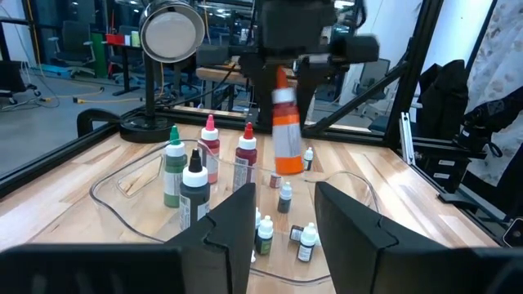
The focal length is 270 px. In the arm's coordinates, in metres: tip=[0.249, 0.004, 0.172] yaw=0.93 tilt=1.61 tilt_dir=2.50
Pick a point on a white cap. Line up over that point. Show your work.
White cap: pixel (265, 229)
Going straight down, the gripper lands: below the image
Offset right in the image ~ 0.009 m
Offset up in the image ~ 0.174 m
Image right, in the arm's axes = (cos(yaw), sin(yaw)) = (cos(0.93), sin(0.93)) = (0.598, 0.802)
Image up, in the arm's axes = (-sin(yaw), cos(yaw)) = (-0.802, 0.598)
Move = offset right * image right + offset up * image up = 0.009 * (0.598, 0.802) + 0.174 * (-0.802, 0.598) = (-0.134, 0.111) m
New position = tip + move = (0.249, 0.004) + (-0.134, 0.111) = (0.115, 0.115) m
Length of the move = sqrt((-0.134)**2 + 0.111**2) = 0.174 m
Lined up before the move (within 0.02 m)? 0.174 >= 0.02, so no
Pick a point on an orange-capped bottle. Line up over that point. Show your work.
Orange-capped bottle: pixel (286, 131)
Going straight down, the gripper lands: below the image
Offset right in the image ~ 0.016 m
Offset up in the image ~ 0.181 m
Image right, in the arm's axes = (cos(yaw), sin(yaw)) = (cos(0.93), sin(0.93)) = (0.598, 0.802)
Image up, in the arm's axes = (-sin(yaw), cos(yaw)) = (-0.802, 0.598)
Move = offset right * image right + offset up * image up = 0.016 * (0.598, 0.802) + 0.181 * (-0.802, 0.598) = (-0.136, 0.121) m
New position = tip + move = (0.249, 0.004) + (-0.136, 0.121) = (0.113, 0.125) m
Length of the move = sqrt((-0.136)**2 + 0.121**2) = 0.182 m
Lined up before the move (within 0.02 m)? 0.182 >= 0.02, so no
